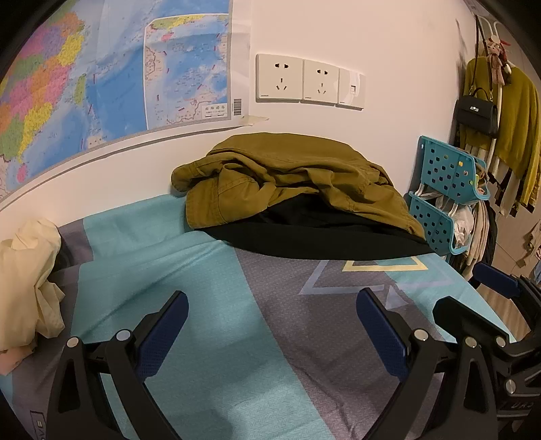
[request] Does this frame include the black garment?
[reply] Yes
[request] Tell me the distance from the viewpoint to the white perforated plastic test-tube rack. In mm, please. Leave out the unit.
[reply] Not visible
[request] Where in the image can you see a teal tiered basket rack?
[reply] (443, 189)
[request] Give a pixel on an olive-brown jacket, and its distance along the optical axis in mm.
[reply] (291, 179), 251 mm
